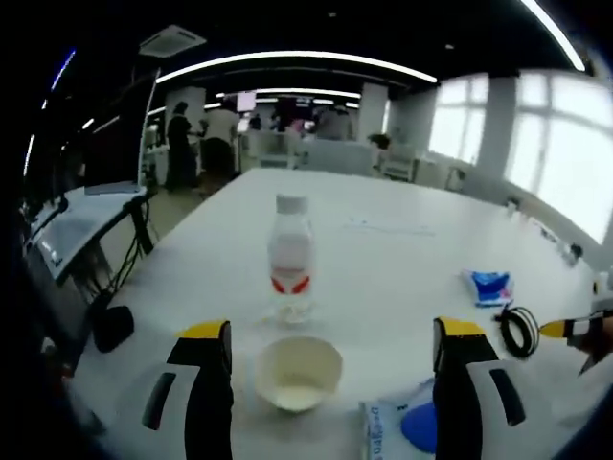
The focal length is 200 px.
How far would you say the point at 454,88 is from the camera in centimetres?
255.9

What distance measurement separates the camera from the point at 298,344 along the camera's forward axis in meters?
0.161

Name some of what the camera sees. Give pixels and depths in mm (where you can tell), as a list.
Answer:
- clear water bottle [290, 256]
- small cream bowl [299, 370]: 179 mm
- blue-and-white pouch [411, 430]

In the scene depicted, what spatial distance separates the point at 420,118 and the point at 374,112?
4.376 feet

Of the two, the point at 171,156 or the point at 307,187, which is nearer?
the point at 307,187

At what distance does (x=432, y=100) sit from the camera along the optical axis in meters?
3.368

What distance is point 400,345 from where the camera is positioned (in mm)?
238

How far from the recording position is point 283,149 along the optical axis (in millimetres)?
2826

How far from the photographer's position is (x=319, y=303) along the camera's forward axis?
11.82 inches

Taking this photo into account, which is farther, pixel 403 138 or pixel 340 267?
pixel 403 138

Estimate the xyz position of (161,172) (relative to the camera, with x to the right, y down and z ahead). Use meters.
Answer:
(-3.216, -1.242, 2.841)

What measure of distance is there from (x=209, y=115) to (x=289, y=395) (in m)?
2.649

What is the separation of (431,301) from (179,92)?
5720 mm

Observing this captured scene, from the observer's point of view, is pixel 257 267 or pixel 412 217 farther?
pixel 412 217

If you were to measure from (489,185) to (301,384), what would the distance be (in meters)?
3.148

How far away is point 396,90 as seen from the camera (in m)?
4.462

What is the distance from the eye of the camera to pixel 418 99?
3.921 m

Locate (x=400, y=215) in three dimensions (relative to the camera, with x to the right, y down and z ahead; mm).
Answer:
(246, -69, 642)
